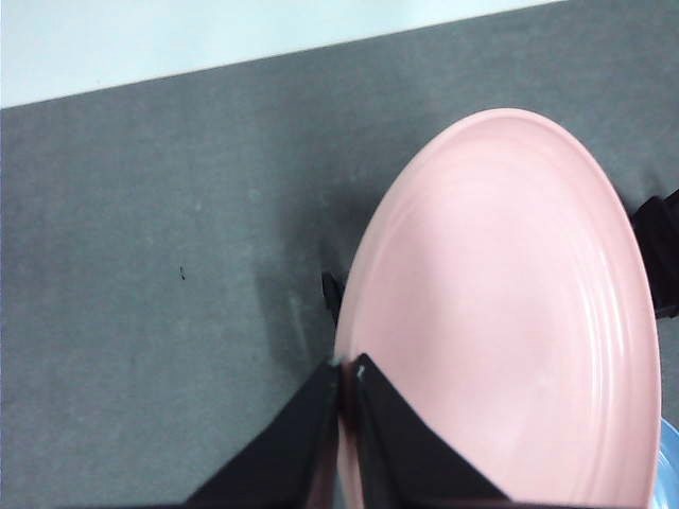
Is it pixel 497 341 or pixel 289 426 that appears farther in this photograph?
pixel 497 341

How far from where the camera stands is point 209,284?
0.53m

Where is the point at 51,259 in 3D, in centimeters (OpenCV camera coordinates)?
(-32.8, 0.4, 53.7)

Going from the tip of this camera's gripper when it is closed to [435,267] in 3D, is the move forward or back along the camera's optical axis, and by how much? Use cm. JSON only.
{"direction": "forward", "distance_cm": 4.6}

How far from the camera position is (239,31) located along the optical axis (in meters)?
0.61

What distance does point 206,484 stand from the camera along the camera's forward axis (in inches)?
2.85

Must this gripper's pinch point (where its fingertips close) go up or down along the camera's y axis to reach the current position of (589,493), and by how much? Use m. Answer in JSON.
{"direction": "down", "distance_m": 0.070}

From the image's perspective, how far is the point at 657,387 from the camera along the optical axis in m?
0.22

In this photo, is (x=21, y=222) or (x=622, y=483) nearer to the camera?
(x=622, y=483)

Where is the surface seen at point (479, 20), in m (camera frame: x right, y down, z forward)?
(0.184, -0.329, 0.679)

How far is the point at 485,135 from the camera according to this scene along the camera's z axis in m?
0.18

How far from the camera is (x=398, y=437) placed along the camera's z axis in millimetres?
82

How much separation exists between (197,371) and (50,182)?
0.978ft

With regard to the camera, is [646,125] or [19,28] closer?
[19,28]

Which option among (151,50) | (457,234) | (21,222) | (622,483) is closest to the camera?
(457,234)

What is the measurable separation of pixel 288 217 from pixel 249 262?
0.226 feet

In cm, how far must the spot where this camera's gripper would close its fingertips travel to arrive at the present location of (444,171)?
8.1

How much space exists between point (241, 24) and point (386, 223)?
1.849ft

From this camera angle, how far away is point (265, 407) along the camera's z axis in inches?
18.82

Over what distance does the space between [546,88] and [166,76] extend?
0.50 m

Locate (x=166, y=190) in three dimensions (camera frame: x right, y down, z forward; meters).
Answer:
(-0.215, -0.077, 0.572)

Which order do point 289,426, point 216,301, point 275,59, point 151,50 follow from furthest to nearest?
point 275,59, point 151,50, point 216,301, point 289,426

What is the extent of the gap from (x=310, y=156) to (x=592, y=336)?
1.422 feet

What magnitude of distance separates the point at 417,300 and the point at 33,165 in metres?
0.60

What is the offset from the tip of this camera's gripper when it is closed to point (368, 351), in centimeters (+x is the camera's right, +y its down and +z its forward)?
(0.5, -0.1, 1.8)

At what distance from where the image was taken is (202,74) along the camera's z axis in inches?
25.11

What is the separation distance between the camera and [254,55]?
0.65 meters
